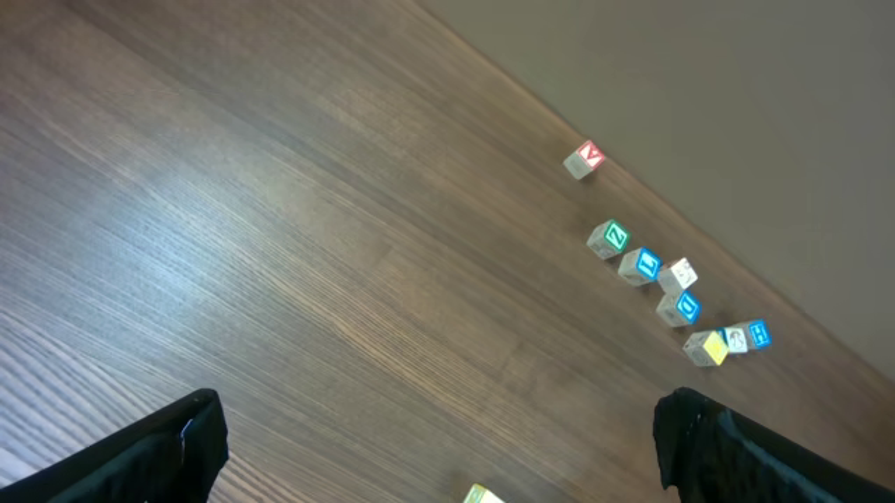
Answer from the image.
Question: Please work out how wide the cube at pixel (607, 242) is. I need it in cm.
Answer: 4.2

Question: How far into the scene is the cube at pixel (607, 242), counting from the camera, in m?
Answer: 0.514

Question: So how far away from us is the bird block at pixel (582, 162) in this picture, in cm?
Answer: 53.8

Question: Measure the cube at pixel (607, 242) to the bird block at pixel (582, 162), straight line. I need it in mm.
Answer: 100

